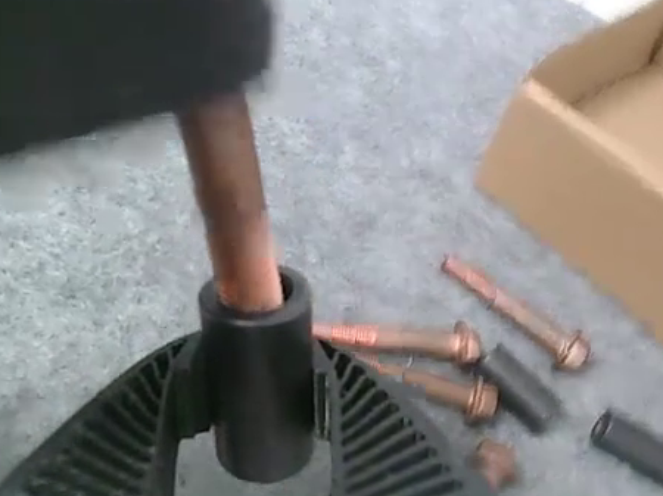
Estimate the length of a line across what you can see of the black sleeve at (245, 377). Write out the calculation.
True size ≈ 2.0 cm
Opposite edges: (206, 380), (314, 373)
Apparent size = √((314 - 206)² + (380 - 373)²) = 108 px
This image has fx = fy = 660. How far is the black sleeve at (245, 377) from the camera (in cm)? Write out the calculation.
Distance = focal length × true size / apparent size = 660 × 2.0 / 108 = 12.2 cm
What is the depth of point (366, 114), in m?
0.379
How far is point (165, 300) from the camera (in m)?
0.292
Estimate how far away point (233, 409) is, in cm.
12.0
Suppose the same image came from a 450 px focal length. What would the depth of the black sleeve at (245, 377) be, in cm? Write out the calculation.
Distance = focal length × true size / apparent size = 450 × 2.0 / 108 = 8.3 cm
